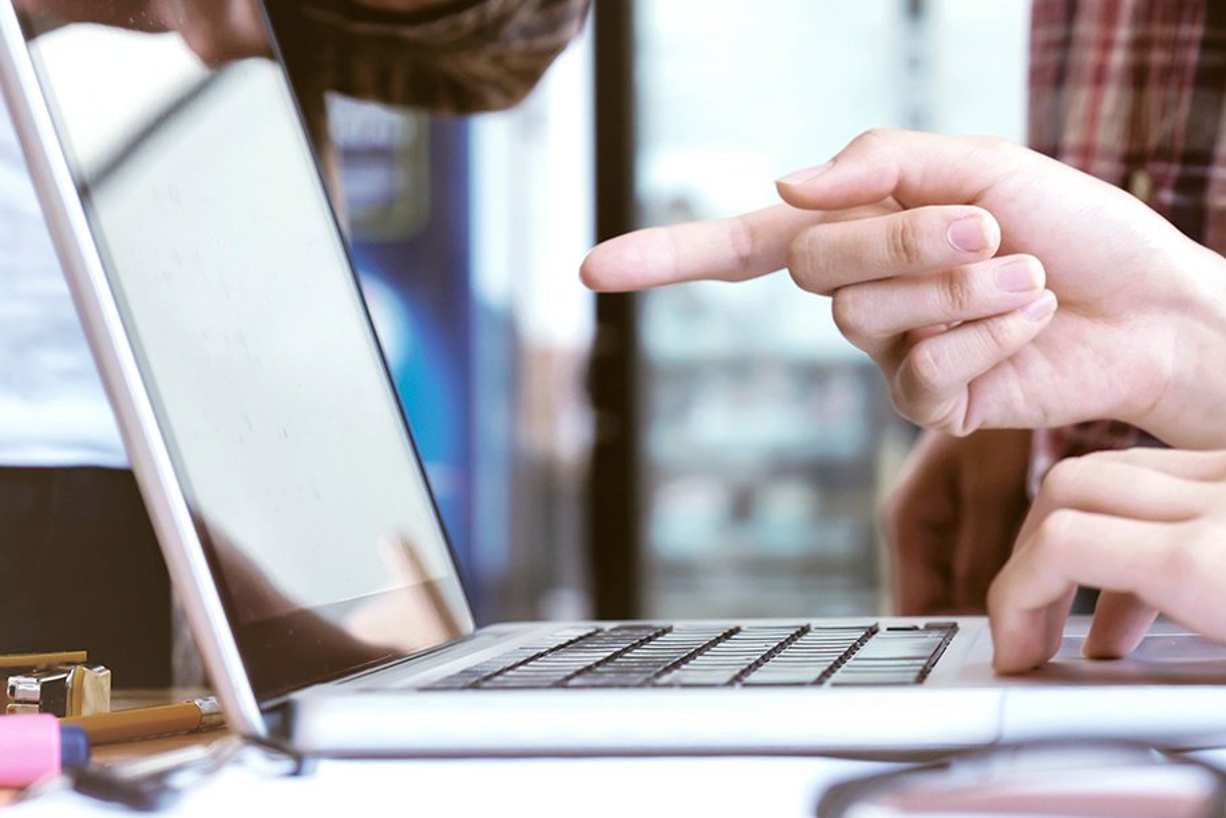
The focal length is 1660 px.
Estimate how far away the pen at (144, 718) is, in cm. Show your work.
Edges: (64, 723), (217, 701)
Actual span across the line of sight ≈ 4.8 cm
Span in the image = √((217 - 64)² + (723 - 701)²) = 155 px
Distance from the camera = focal length · actual span / span in the image = 1660 · 4.8 / 155 = 51.4 cm
